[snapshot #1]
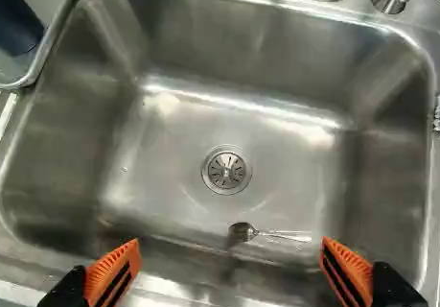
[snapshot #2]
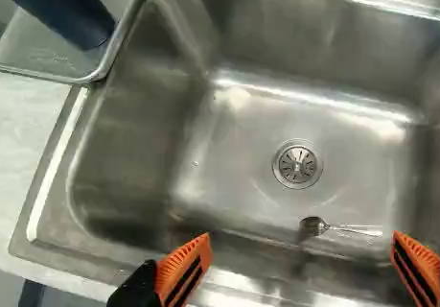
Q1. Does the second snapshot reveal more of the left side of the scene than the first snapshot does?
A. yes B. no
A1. A.

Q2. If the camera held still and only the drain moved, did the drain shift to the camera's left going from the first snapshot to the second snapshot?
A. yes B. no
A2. B.

